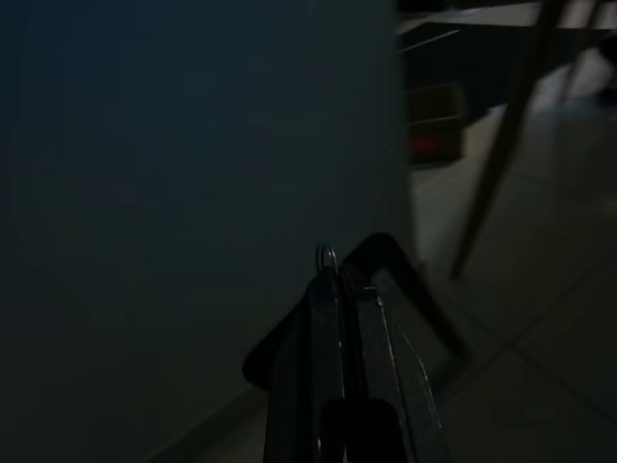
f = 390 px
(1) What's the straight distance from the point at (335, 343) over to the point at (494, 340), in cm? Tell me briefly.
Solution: approx 97.4 cm
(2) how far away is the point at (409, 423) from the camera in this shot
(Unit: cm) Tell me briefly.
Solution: About 6.3 cm from the camera.
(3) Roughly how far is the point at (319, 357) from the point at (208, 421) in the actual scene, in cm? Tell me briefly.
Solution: Estimated: 91.4 cm.
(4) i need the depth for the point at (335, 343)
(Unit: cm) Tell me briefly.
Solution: That's 7.7 cm.
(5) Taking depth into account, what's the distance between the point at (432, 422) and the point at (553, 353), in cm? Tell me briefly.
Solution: ~100.2 cm
